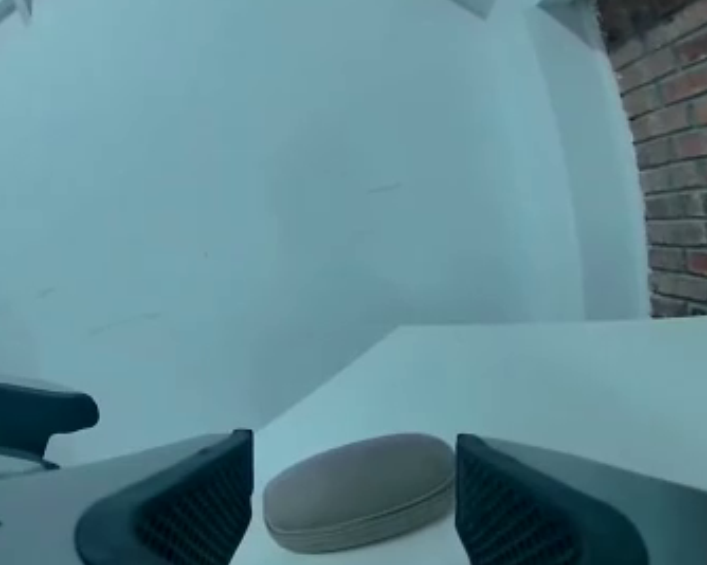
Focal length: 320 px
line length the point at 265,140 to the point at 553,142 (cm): 65.6
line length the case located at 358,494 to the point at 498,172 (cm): 75.4
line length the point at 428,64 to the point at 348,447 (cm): 82.3
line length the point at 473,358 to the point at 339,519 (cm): 34.0
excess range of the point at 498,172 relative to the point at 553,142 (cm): 12.7
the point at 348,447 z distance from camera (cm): 25.5
